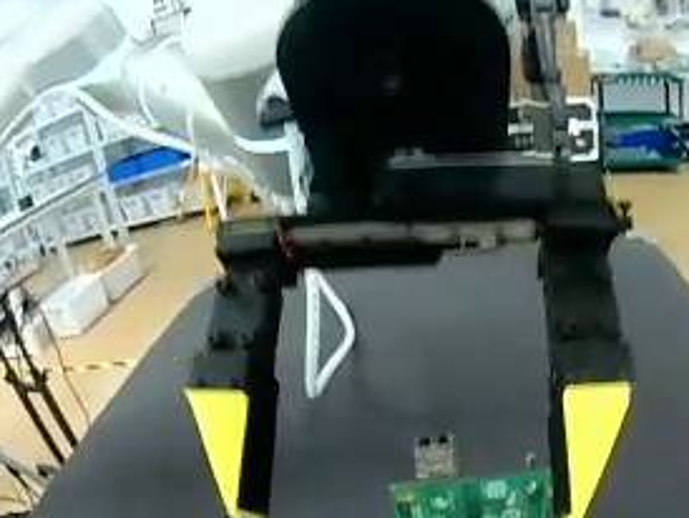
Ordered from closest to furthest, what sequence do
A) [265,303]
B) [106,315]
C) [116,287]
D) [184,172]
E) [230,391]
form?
[230,391] < [265,303] < [106,315] < [116,287] < [184,172]

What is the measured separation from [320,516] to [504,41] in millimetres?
332

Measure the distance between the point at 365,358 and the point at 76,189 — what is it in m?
3.581

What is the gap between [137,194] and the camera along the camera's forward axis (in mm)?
4528

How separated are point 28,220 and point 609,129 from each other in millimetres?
3717

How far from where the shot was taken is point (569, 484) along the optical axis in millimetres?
114

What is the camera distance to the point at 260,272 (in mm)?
178

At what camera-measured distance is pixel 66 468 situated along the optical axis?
0.465 m

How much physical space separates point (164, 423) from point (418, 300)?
1.047ft

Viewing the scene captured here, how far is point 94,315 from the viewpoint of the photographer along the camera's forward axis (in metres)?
3.065

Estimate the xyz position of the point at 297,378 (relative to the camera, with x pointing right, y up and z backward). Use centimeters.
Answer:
(-4.8, -11.9, -52.5)

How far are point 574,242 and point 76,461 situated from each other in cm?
52.3

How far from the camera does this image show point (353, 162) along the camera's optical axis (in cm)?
17.7

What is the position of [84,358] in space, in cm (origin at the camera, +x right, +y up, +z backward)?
(-142.2, -47.2, -258.8)

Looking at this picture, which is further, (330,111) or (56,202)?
(56,202)

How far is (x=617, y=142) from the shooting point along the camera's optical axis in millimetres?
3142

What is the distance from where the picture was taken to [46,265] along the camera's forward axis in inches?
172.99

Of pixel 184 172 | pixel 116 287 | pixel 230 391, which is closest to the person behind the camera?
pixel 230 391

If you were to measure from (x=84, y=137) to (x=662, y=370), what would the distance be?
5.104 m

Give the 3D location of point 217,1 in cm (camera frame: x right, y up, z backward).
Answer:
(-9.0, 17.2, -31.8)

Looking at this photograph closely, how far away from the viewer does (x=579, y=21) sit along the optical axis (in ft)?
10.285

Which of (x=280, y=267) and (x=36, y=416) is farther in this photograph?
(x=36, y=416)

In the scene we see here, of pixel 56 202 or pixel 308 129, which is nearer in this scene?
pixel 308 129
